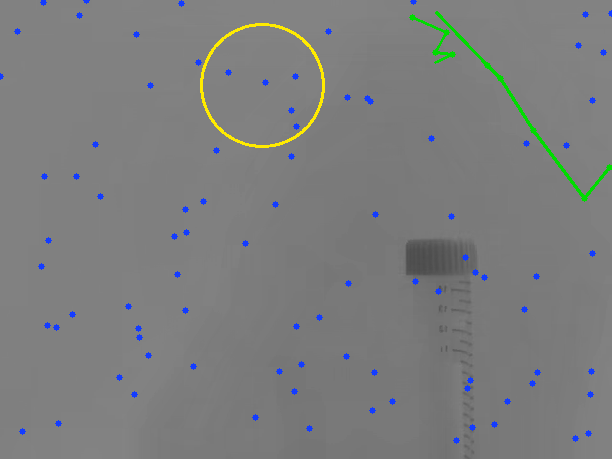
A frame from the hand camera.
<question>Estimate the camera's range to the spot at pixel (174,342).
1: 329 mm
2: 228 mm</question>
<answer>2</answer>
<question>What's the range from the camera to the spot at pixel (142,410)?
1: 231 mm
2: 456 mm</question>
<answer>1</answer>
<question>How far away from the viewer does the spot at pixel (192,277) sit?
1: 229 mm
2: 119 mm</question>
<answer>1</answer>
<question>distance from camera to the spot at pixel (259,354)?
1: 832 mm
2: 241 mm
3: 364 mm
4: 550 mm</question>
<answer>2</answer>
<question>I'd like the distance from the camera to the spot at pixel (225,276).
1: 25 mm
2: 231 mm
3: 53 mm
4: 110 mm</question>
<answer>2</answer>
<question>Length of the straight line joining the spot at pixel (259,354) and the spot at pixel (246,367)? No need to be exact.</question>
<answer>8 mm.</answer>
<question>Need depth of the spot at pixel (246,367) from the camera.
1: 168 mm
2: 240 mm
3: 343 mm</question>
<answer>2</answer>
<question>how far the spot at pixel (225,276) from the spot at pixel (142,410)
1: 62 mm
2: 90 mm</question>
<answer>1</answer>
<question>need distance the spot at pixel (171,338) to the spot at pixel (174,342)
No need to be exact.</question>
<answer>2 mm.</answer>
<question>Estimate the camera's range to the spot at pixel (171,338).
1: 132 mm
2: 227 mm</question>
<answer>2</answer>
